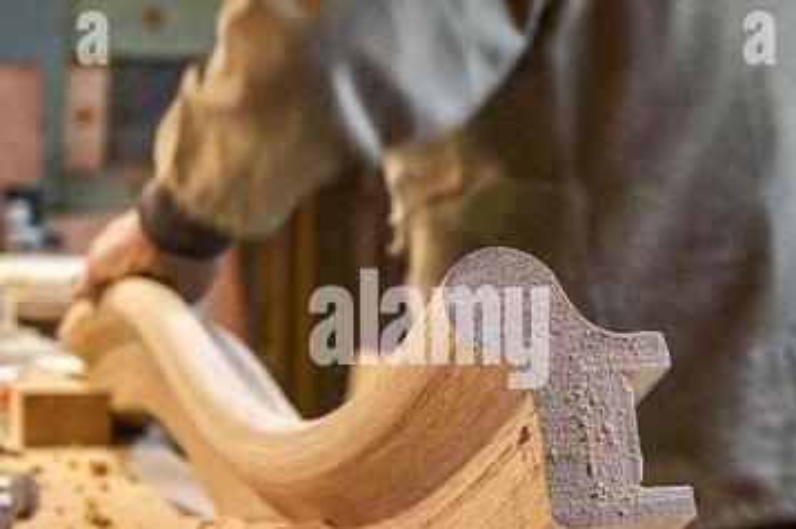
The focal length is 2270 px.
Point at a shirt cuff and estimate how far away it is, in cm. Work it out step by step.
Location: (178, 227)
Opposite edges: (138, 201), (219, 254)
Size in pixels = sqrt((219 - 138)^2 + (254 - 201)^2) = 97 px
True size: about 8.4 cm
Depth = focal length * true size / size in pixels = 2270 * 8.4 / 97 = 196.6 cm
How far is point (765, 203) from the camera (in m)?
1.909
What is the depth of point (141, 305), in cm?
217.6
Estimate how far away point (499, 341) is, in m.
1.209
